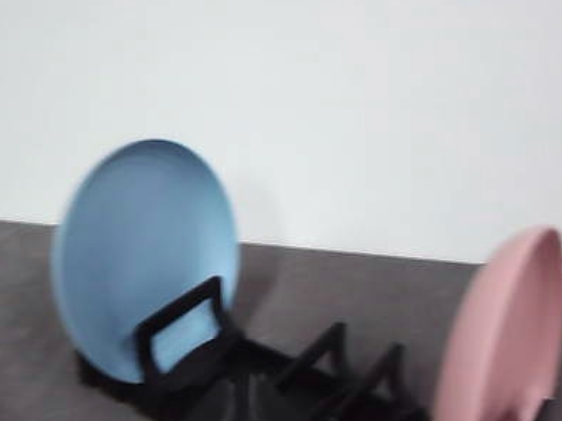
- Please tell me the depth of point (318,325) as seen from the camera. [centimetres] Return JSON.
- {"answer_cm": 63.6}
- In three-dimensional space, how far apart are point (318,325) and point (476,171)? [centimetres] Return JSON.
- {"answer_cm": 24.9}
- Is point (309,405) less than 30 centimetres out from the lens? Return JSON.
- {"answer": false}
